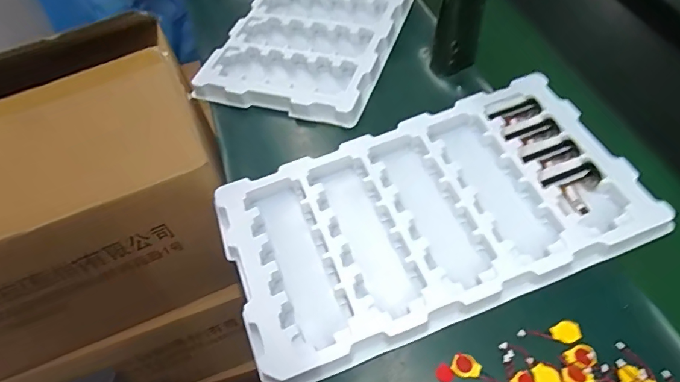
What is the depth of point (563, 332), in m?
0.412
